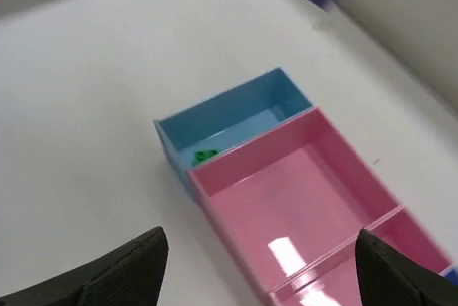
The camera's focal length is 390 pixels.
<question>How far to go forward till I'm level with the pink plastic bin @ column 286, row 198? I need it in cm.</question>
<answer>About 21.4 cm, forward only.</answer>
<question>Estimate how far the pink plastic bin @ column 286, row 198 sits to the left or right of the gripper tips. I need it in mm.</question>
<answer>17 mm to the right or so.</answer>
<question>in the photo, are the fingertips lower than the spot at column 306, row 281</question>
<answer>No.</answer>
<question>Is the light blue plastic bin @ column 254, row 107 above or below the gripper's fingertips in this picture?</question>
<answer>In the picture, the light blue plastic bin @ column 254, row 107 is above the gripper's fingertips.</answer>
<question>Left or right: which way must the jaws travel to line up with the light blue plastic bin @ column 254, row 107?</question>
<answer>Left, that's it.</answer>
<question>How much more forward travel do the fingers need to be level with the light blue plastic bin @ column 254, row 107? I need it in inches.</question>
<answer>Roughly 13.0 in ahead of the tips.</answer>
